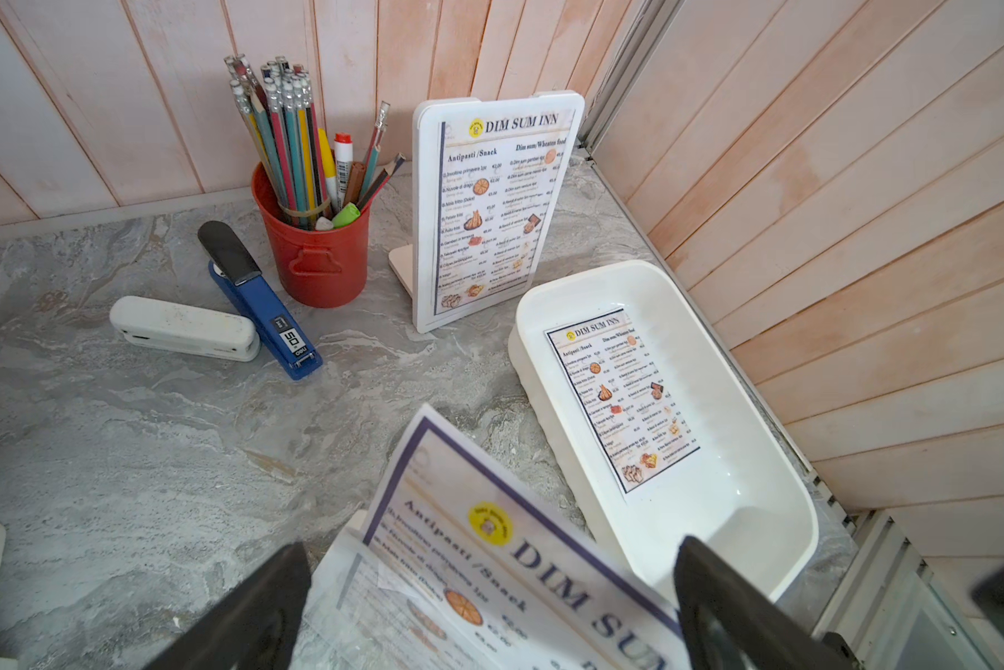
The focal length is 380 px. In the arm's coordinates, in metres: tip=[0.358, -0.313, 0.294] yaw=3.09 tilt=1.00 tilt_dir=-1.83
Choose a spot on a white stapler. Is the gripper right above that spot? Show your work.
White stapler: pixel (183, 327)
Where the gripper would land: (477, 555)
Gap right in the image ≈ -0.196 m
Gap up in the image ≈ 0.161 m
Image right, in the arm's axes = (cos(yaw), sin(yaw)) = (cos(3.09), sin(3.09)) = (-0.999, 0.052)
Image up, in the arm's axes = (-sin(yaw), cos(yaw)) = (-0.052, -0.999)
Move = gap right * image right + gap up * image up = -0.196 * (-0.999, 0.052) + 0.161 * (-0.052, -0.999) = (0.187, -0.171) m
Target = tip + move = (0.358, -0.313) + (0.187, -0.171) = (0.545, -0.484) m
Distance to move = sqrt(0.187^2 + (-0.171)^2) = 0.253 m
Lined up (within 0.02 m)? 0.253 >= 0.02, so no
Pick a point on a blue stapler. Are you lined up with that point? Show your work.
Blue stapler: pixel (265, 314)
Where the gripper would land: (477, 555)
Gap right in the image ≈ -0.137 m
Gap up in the image ≈ 0.180 m
Image right, in the arm's axes = (cos(yaw), sin(yaw)) = (cos(3.09), sin(3.09)) = (-0.999, 0.052)
Image up, in the arm's axes = (-sin(yaw), cos(yaw)) = (-0.052, -0.999)
Move = gap right * image right + gap up * image up = -0.137 * (-0.999, 0.052) + 0.180 * (-0.052, -0.999) = (0.128, -0.187) m
Target = tip + move = (0.358, -0.313) + (0.128, -0.187) = (0.486, -0.500) m
Distance to move = sqrt(0.128^2 + (-0.187)^2) = 0.227 m
Lined up (within 0.02 m)? 0.227 >= 0.02, so no
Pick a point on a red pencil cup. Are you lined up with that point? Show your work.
Red pencil cup: pixel (317, 260)
Where the gripper would land: (477, 555)
Gap right in the image ≈ -0.099 m
Gap up in the image ≈ 0.216 m
Image right, in the arm's axes = (cos(yaw), sin(yaw)) = (cos(3.09), sin(3.09)) = (-0.999, 0.052)
Image up, in the arm's axes = (-sin(yaw), cos(yaw)) = (-0.052, -0.999)
Move = gap right * image right + gap up * image up = -0.099 * (-0.999, 0.052) + 0.216 * (-0.052, -0.999) = (0.088, -0.221) m
Target = tip + move = (0.358, -0.313) + (0.088, -0.221) = (0.446, -0.534) m
Distance to move = sqrt(0.088^2 + (-0.221)^2) = 0.238 m
Lined up (within 0.02 m)? 0.238 >= 0.02, so no
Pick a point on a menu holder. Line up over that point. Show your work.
Menu holder: pixel (496, 209)
Where the gripper would land: (477, 555)
Gap right in the image ≈ 0.050 m
Gap up in the image ≈ 0.271 m
Image right, in the arm's axes = (cos(yaw), sin(yaw)) = (cos(3.09), sin(3.09)) = (-0.999, 0.052)
Image up, in the arm's axes = (-sin(yaw), cos(yaw)) = (-0.052, -0.999)
Move = gap right * image right + gap up * image up = 0.050 * (-0.999, 0.052) + 0.271 * (-0.052, -0.999) = (-0.064, -0.268) m
Target = tip + move = (0.358, -0.313) + (-0.064, -0.268) = (0.294, -0.581) m
Distance to move = sqrt((-0.064)^2 + (-0.268)^2) = 0.276 m
Already lined up (within 0.02 m)? 0.276 >= 0.02, so no
